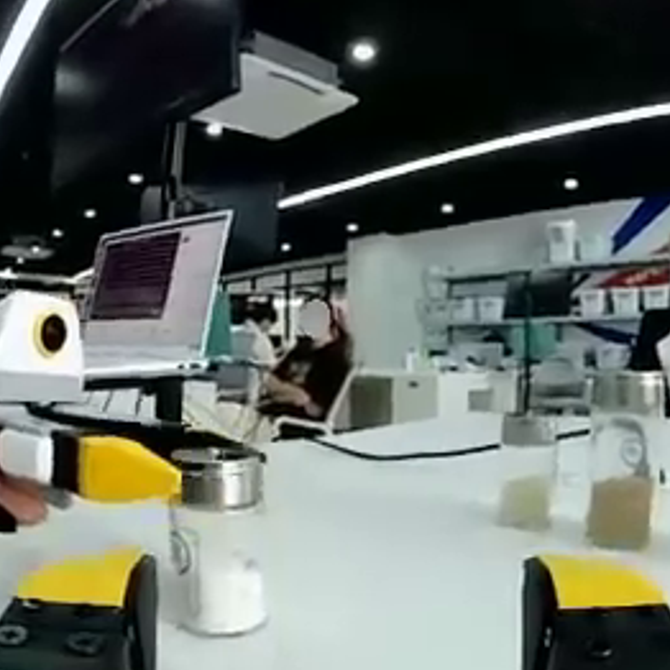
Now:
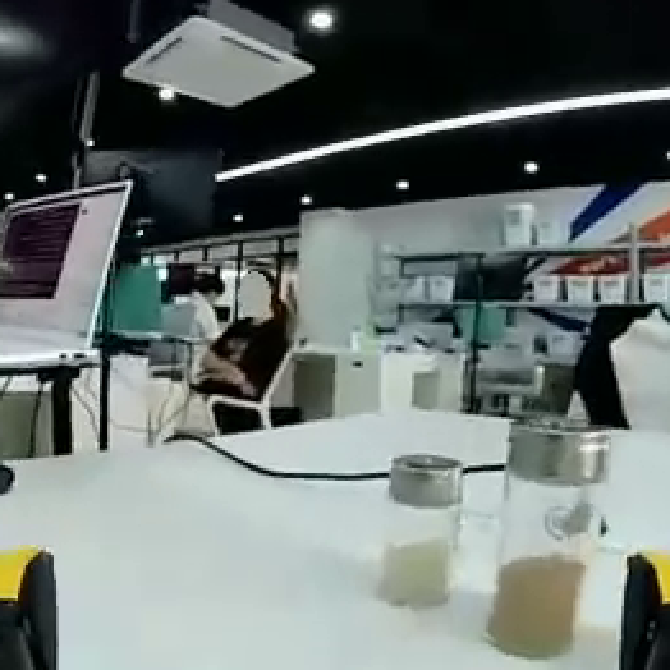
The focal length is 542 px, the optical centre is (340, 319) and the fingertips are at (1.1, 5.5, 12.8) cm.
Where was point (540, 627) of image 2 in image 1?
[627, 534]
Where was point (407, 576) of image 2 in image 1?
[519, 507]
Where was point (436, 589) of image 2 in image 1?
[542, 516]
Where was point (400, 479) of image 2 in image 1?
[509, 429]
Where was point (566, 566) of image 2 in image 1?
[642, 487]
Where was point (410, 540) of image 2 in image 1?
[521, 476]
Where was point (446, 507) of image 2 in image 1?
[548, 446]
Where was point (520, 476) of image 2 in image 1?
[607, 411]
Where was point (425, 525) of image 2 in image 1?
[532, 463]
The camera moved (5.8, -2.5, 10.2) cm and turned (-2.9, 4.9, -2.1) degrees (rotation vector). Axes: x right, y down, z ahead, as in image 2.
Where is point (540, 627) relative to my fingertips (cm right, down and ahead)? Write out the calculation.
Same point in image 1: (627, 534)
Lens distortion: too large to triangulate
Estimated depth ≈ 22.5 cm
Right of the camera ≈ 10.0 cm
Down from the camera ≈ 15.4 cm
Offset = (right, down, depth) - fingertips = (10.0, 15.4, 22.5) - (1.1, 5.5, 12.8) = (8.9, 9.9, 9.7) cm
Between the fingers? no
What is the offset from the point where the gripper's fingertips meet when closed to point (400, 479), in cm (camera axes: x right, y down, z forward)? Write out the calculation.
Same point in image 1: (509, 429)
Lens distortion: small
Without the rotation = (509, 429) rotated by (2.9, -4.9, 2.1) degrees = (455, 404)
Shift in y = 404 - 479 = -75 px
Pixels from centre = 404 - 319 = 85 px
Depth = (focal length × move down - pixels from centre × move ahead) / shift = (542 × (-2.5) - 85 × 10.2) / (-75) = (-1355 - 867) / (-75) = -2222 / (-75) = 29.6 cm
Right of the camera ≈ 3.4 cm
Down from the camera ≈ 9.1 cm
Offset = (right, down, depth) - fingertips = (3.4, 9.1, 29.6) - (1.1, 5.5, 12.8) = (2.3, 3.6, 16.8) cm
Between the fingers? no
